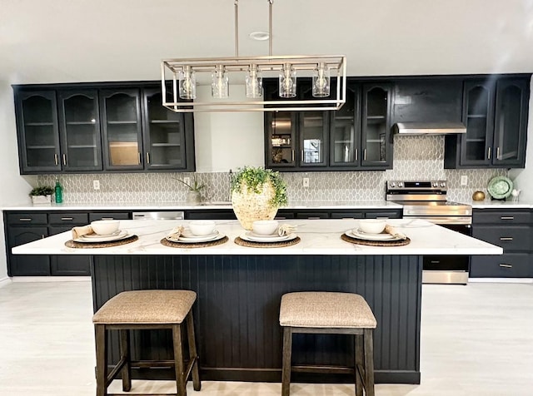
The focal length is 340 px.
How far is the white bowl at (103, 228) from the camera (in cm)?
183.4
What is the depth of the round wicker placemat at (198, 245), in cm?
174.3
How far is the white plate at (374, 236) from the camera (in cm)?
177.4
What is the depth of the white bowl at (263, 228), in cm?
181.2
